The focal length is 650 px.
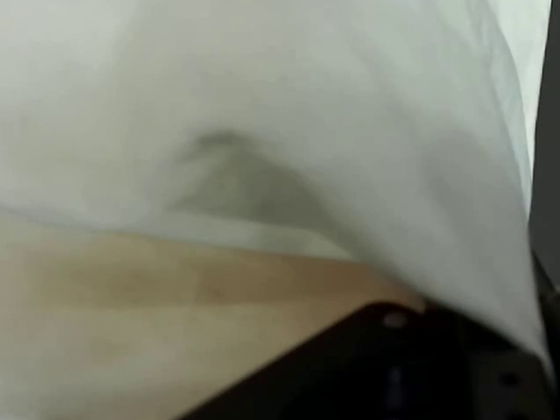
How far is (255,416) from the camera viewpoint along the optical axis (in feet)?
0.309

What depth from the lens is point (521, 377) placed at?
91mm

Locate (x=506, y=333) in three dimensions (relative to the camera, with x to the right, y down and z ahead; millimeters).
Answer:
(40, 22, 110)

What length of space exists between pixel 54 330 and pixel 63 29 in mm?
109

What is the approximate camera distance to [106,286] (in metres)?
0.255

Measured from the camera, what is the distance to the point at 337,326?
0.117 m

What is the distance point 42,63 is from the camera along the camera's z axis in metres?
0.220

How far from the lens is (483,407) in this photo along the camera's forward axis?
86 millimetres

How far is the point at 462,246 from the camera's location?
0.150 meters

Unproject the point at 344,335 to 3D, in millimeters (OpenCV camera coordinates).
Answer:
(11, 22, 113)

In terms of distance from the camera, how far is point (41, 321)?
0.834ft

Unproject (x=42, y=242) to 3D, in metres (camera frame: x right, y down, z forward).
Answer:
(-0.085, 0.012, 0.253)

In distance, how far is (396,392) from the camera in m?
0.118
